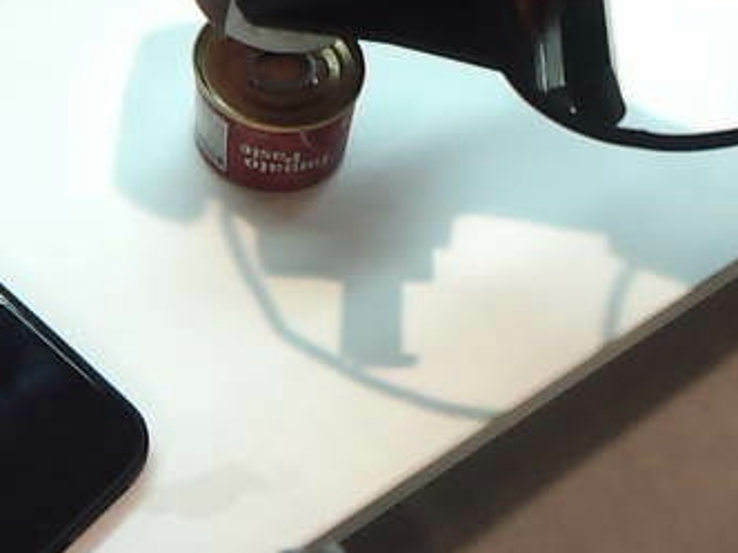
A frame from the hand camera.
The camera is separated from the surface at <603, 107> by 21.6 centimetres.
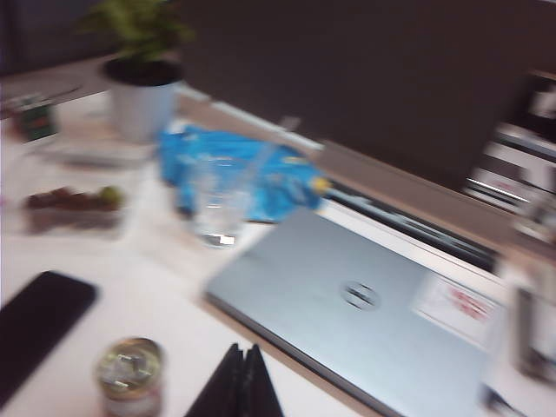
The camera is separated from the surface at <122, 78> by 68.8 centimetres.
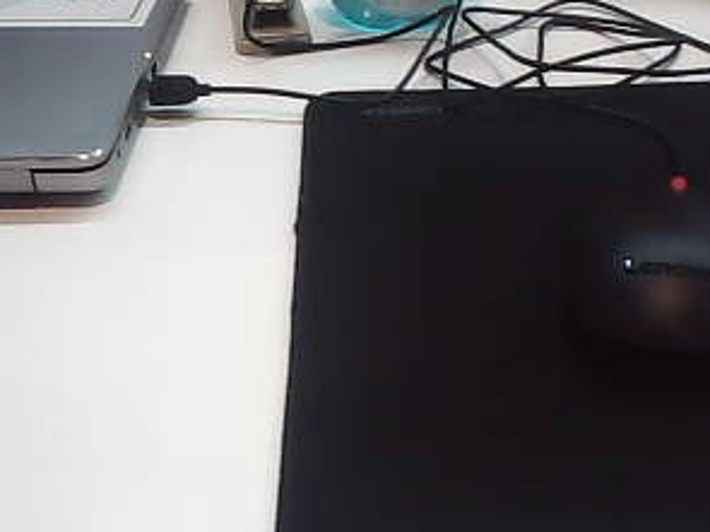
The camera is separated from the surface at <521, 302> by 35.4 centimetres.
